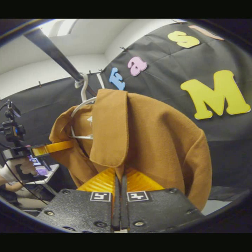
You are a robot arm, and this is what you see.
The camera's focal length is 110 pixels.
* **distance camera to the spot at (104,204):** 5 centimeters.
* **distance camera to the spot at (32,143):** 101 centimeters.
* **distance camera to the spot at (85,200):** 5 centimeters.
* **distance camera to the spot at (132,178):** 10 centimeters.
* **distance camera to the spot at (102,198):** 6 centimeters.
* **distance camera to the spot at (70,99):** 116 centimeters.
